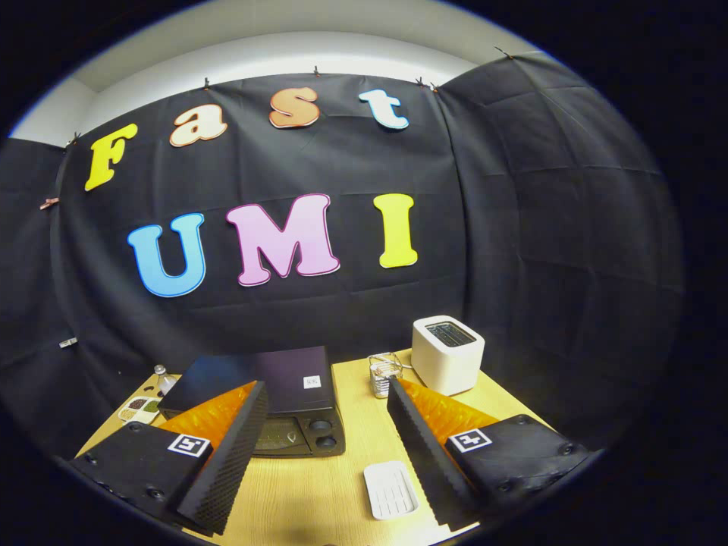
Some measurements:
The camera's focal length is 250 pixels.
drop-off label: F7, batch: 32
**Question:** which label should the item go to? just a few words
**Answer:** Label F7

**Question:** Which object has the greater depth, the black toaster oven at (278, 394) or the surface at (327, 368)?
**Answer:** The surface at (327, 368).

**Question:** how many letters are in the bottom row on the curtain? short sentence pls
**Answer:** There are three letters in the bottom row.

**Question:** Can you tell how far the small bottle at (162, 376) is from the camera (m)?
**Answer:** 0.400 m.

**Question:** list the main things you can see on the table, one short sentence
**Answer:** There's a black oven-like appliance with knobs, a white toaster-like box, a small wire rack, a white ribbed tray and a small bottle.

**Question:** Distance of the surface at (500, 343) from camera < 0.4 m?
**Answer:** No.

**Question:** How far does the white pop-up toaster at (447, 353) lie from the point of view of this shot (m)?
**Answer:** 0.476 m.

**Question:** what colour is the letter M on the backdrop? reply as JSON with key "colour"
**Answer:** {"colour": "pink"}

